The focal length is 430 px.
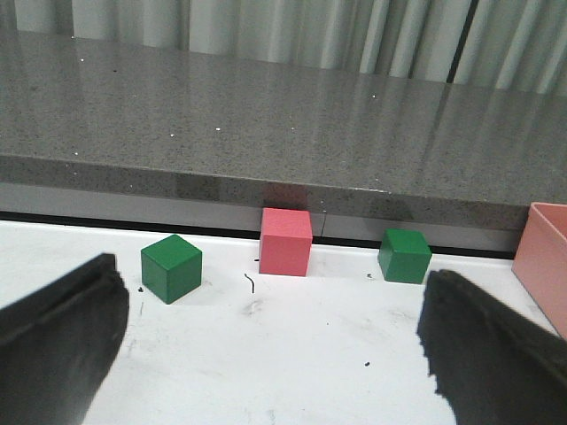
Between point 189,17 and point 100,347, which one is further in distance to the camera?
point 189,17

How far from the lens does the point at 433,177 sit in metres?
0.62

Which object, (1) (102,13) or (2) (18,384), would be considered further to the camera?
(1) (102,13)

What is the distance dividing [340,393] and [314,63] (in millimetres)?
877

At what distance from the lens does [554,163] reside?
2.400 feet

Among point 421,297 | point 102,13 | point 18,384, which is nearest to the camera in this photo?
point 18,384

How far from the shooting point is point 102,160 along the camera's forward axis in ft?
1.78

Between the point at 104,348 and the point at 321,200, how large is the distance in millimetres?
486

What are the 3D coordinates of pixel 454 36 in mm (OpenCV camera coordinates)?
(423, -389, 1092)

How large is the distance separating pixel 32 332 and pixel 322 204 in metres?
0.51

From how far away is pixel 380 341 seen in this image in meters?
0.47

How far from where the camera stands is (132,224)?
0.59 m

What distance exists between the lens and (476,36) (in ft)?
3.60

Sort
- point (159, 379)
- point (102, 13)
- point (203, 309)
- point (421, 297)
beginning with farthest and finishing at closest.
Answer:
point (102, 13) → point (421, 297) → point (203, 309) → point (159, 379)

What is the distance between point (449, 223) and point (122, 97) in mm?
558

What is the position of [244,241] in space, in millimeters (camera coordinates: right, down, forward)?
(-55, 66, 593)

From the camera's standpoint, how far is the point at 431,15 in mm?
1084

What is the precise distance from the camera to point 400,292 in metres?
0.54

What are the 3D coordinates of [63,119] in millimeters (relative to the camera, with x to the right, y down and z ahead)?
(-320, -107, 633)

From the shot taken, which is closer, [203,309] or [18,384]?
[18,384]

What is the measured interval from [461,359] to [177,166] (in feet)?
1.64

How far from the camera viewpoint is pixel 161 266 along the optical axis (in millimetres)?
459

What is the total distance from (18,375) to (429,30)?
1.19 meters
